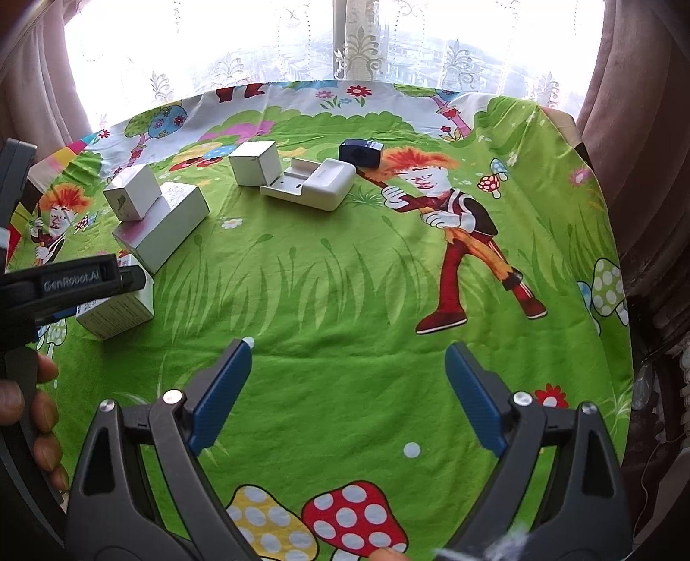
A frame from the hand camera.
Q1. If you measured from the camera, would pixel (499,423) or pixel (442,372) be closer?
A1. pixel (499,423)

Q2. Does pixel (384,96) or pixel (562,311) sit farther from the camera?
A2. pixel (384,96)

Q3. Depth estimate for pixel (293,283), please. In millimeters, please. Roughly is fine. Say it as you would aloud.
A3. one hundred ninety-two millimetres

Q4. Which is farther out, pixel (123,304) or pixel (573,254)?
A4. pixel (573,254)

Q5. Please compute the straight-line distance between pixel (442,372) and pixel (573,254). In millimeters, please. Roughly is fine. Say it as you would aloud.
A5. one hundred eighty millimetres

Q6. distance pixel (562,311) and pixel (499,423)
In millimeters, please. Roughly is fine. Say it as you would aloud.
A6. one hundred seventy-three millimetres

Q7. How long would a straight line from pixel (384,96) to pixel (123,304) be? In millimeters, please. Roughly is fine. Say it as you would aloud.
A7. four hundred seventy-eight millimetres

